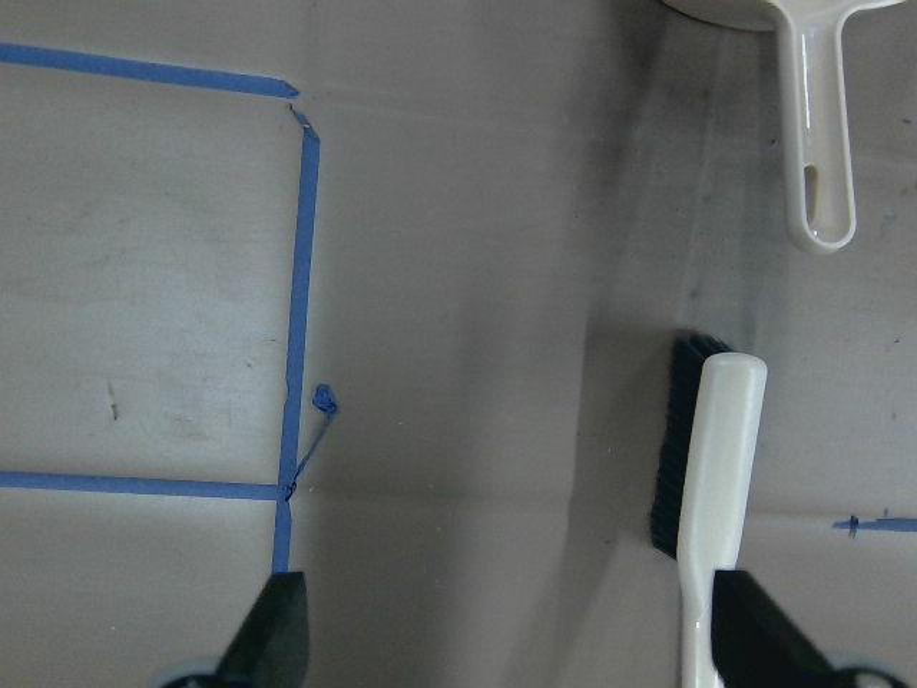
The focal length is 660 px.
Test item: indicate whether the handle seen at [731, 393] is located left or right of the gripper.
The side of the gripper that the handle seen at [731, 393] is on is the right.
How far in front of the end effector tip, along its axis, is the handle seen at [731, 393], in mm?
Depth-wise, along the approach, the handle seen at [731, 393] lies in front of the fingers by 218mm.
